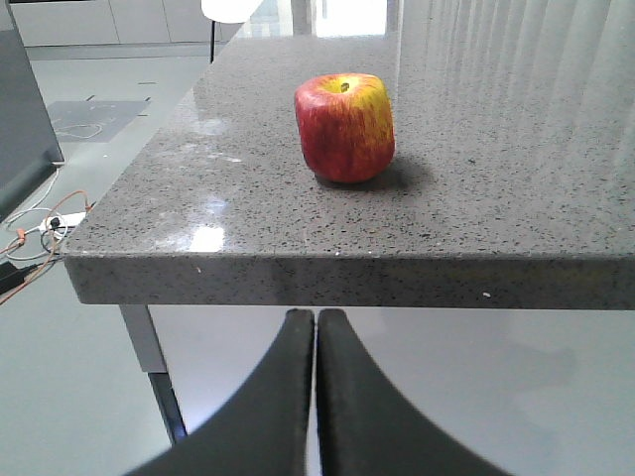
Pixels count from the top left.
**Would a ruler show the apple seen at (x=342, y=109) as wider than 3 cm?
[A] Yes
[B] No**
[A] Yes

